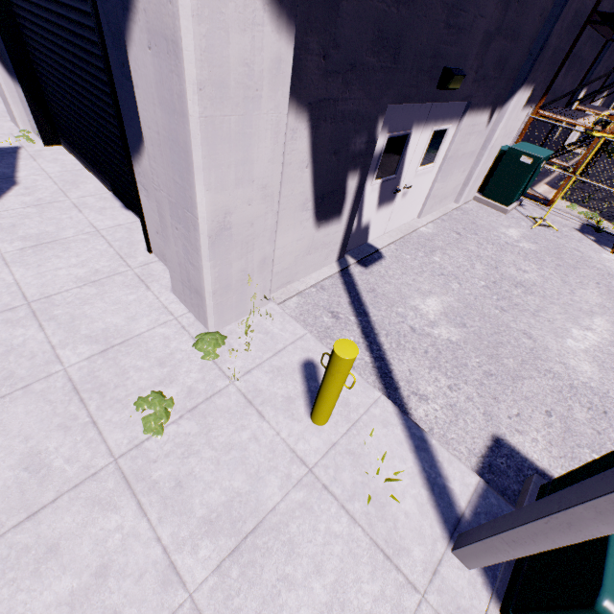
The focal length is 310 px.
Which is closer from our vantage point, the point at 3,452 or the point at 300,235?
the point at 3,452

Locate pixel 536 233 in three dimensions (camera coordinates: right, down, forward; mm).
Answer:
(6186, -1976, 8266)

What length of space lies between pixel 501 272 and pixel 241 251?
5700mm

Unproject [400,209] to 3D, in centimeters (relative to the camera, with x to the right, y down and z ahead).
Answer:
(202, -211, 664)

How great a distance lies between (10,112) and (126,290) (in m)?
7.23

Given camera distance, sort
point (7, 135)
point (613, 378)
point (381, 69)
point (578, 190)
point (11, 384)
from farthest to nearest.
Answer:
1. point (578, 190)
2. point (7, 135)
3. point (613, 378)
4. point (381, 69)
5. point (11, 384)

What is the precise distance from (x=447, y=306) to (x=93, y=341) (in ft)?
17.3

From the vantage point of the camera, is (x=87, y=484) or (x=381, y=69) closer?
(x=87, y=484)

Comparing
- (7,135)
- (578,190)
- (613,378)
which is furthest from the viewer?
(578,190)

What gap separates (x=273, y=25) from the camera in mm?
2297

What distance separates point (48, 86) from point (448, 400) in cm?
916

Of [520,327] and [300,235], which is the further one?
[520,327]

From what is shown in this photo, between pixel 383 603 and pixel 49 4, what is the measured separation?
817 centimetres

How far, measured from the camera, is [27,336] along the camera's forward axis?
11.5 feet

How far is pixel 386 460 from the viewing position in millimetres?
3117

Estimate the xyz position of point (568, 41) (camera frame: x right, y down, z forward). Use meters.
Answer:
(6.74, -6.83, 7.91)

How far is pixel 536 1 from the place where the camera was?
5453 mm

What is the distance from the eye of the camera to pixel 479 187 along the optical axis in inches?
371

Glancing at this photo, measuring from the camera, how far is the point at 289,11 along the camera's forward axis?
2.32 meters

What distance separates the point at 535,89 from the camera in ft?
27.1

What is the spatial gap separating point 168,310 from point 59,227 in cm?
270

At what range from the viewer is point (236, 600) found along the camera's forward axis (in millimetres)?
2227

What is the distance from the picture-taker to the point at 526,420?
391 centimetres
